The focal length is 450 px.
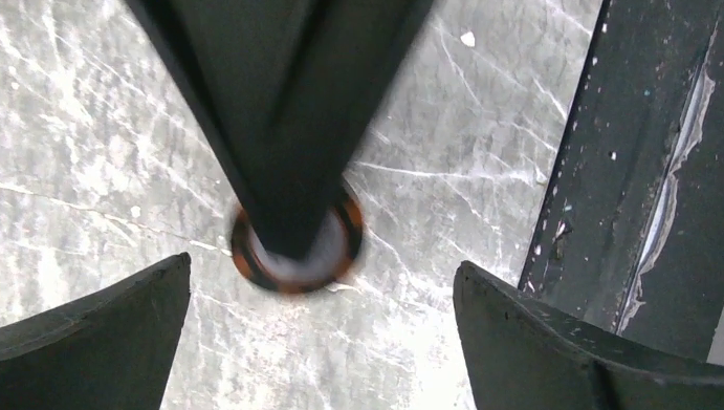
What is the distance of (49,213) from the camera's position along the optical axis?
11.76 inches

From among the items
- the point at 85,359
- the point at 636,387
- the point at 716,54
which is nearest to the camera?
the point at 636,387

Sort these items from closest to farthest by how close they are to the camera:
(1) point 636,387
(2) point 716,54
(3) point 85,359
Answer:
1. (1) point 636,387
2. (3) point 85,359
3. (2) point 716,54

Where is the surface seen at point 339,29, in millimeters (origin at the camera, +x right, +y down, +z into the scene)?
(-5, -37, 96)

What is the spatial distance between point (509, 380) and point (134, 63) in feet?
0.98

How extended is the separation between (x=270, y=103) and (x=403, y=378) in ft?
0.79

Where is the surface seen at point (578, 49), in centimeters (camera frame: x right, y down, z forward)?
(13.4, -9.6, 28.8)

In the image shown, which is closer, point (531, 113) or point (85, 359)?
point (85, 359)

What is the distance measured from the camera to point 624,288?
0.938ft

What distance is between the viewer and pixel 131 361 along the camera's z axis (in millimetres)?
103

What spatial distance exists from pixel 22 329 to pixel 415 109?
24.6 centimetres

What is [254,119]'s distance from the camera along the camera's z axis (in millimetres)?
104

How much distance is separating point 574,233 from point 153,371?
257mm

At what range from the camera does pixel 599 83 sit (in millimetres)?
287

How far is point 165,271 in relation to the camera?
0.408ft

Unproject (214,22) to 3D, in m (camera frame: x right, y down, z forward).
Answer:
(-0.031, -0.039, 0.095)

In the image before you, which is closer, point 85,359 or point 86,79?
point 85,359

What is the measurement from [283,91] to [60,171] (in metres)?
0.27

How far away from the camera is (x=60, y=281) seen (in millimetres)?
299

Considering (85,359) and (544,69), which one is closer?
(85,359)

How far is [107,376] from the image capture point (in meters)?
0.09

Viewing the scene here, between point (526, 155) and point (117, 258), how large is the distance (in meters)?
0.28

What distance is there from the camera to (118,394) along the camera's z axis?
0.10 m
